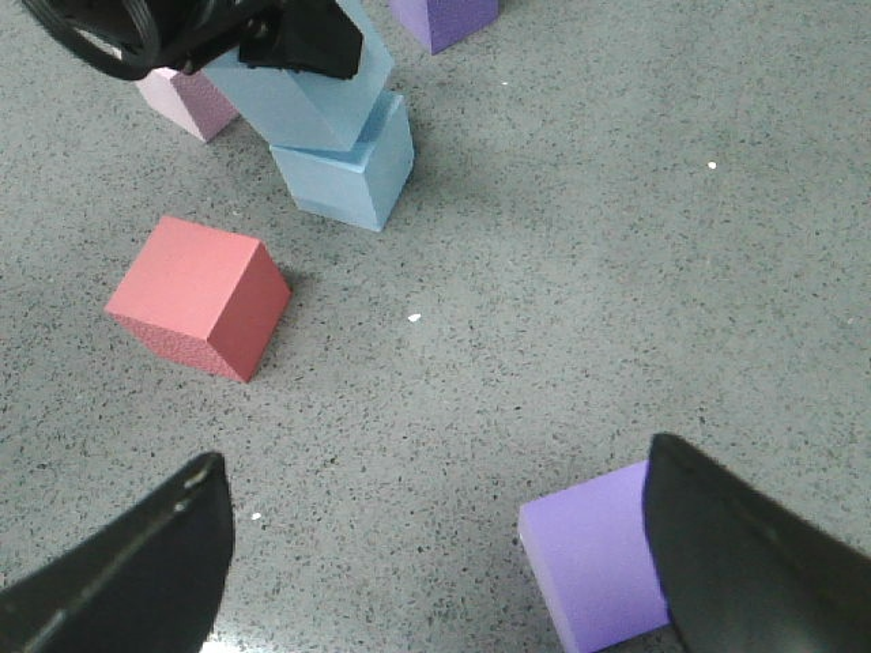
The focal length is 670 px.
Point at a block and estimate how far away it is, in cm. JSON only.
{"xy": [204, 293], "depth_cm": 34.4}
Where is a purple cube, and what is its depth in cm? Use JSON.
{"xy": [440, 23], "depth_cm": 47.2}
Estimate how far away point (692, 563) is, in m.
0.097
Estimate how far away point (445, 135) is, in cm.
45.6
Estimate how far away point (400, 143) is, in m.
0.414
